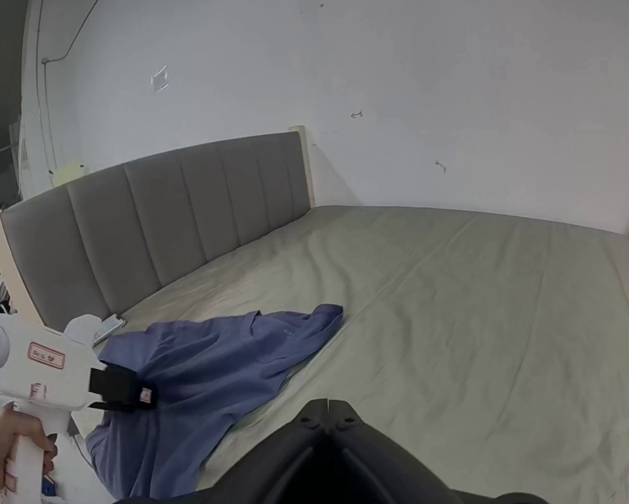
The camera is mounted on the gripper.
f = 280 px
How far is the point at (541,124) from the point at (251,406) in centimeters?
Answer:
They're about 116.1 centimeters apart.
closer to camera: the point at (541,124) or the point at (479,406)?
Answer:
the point at (479,406)
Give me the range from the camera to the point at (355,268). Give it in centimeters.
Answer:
Roughly 61.8 centimeters.
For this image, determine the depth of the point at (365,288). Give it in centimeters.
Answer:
It's roughly 53.0 centimeters from the lens.
